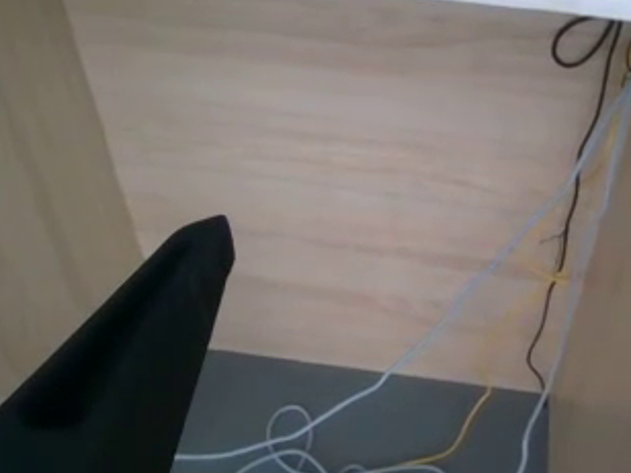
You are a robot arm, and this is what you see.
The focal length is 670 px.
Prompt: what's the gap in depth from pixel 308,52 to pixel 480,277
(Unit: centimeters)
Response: The difference in camera distance, pixel 480,277 minus pixel 308,52, is 18.3 centimeters.

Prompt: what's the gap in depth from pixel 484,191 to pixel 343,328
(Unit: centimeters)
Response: The difference in camera distance, pixel 343,328 minus pixel 484,191, is 28.2 centimeters.

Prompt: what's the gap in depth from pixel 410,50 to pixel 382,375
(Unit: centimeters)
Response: The difference in camera distance, pixel 382,375 minus pixel 410,50, is 41.7 centimeters.

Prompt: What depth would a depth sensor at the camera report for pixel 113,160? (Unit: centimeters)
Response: In this image, the depth of pixel 113,160 is roughly 114.5 centimeters.

